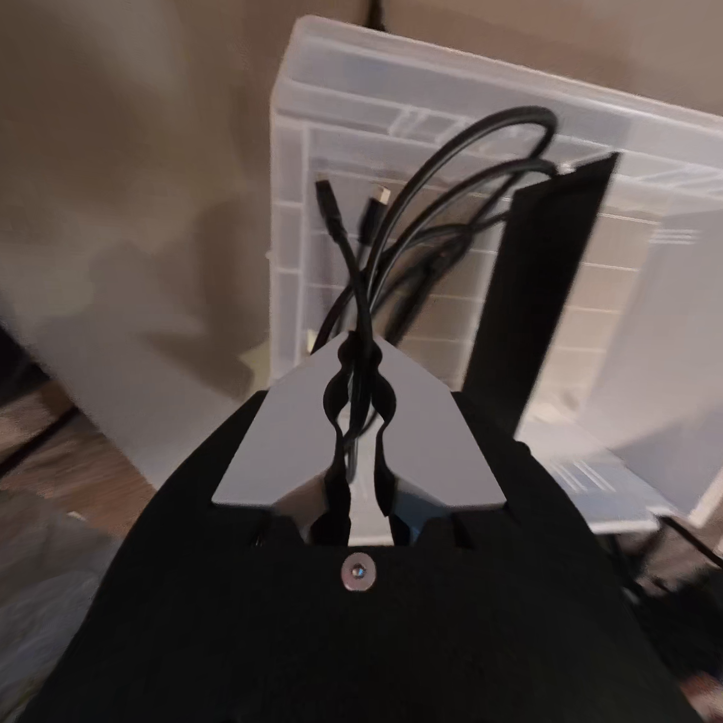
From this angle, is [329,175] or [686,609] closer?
[329,175]

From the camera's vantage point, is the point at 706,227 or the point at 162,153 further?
the point at 706,227

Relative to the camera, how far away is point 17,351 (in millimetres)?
223

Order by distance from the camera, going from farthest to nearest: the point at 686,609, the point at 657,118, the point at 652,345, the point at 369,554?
1. the point at 686,609
2. the point at 652,345
3. the point at 657,118
4. the point at 369,554

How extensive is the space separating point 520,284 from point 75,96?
10.39 inches

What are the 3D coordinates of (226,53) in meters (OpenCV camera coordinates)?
(-0.070, -0.161, 0.159)

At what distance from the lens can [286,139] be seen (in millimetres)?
138

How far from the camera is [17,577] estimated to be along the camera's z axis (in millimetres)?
225

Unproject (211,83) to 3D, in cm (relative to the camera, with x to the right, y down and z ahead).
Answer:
(-8.1, -14.9, 16.2)

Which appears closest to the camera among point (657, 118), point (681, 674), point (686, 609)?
point (657, 118)

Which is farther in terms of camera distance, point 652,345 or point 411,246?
point 652,345

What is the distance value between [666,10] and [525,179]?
121mm

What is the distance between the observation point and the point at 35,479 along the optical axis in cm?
101.1

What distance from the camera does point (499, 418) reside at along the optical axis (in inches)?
7.83

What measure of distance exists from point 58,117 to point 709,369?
1.366ft

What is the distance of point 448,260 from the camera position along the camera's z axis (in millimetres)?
212

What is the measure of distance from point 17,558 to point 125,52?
0.35 meters

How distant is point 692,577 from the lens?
1186mm

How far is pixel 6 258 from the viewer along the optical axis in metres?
0.18

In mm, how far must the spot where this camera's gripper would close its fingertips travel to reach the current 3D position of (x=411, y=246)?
91

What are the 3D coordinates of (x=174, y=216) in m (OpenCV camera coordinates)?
(-0.113, -0.088, 0.184)

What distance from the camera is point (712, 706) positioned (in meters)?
0.83

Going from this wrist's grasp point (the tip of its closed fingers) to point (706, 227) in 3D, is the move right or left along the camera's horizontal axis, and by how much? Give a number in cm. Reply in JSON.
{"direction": "right", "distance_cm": 23.7}

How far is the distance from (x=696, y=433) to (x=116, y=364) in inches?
15.92

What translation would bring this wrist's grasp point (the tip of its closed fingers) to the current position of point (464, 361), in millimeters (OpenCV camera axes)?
(87, 13, 101)

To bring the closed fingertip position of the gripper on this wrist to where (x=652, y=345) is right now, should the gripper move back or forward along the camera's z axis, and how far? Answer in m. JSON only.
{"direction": "forward", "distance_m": 0.086}

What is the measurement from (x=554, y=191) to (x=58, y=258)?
290 mm
